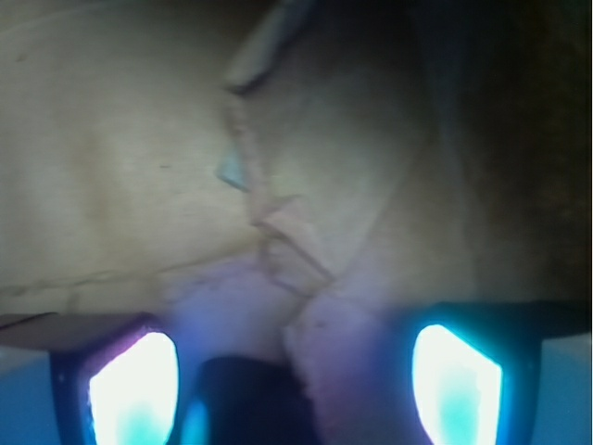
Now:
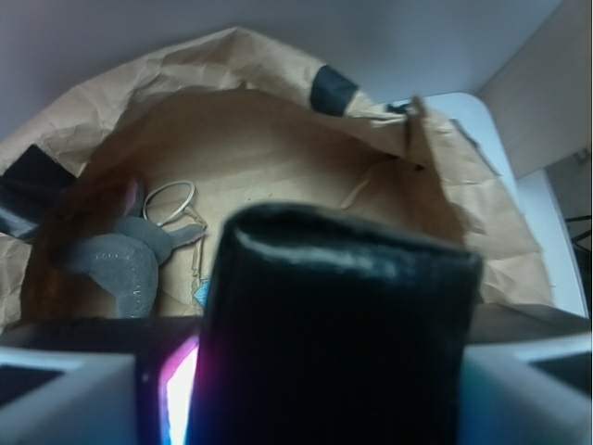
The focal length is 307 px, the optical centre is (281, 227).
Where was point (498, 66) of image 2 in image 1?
out of view
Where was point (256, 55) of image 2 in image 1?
out of view
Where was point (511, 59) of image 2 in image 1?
out of view
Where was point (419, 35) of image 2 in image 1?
out of view
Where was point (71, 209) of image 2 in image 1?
out of view
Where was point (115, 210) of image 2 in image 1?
out of view
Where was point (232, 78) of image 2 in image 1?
out of view
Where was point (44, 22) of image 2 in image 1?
out of view
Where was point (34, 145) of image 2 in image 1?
out of view
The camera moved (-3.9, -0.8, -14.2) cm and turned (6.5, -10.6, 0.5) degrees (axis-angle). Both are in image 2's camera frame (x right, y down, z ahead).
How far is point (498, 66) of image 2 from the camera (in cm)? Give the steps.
Match in image 1: out of view, so can't triangulate
Depth ≈ 19.7 cm
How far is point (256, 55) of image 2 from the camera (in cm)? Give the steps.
Match in image 1: out of view, so can't triangulate
Depth ≈ 13.3 cm
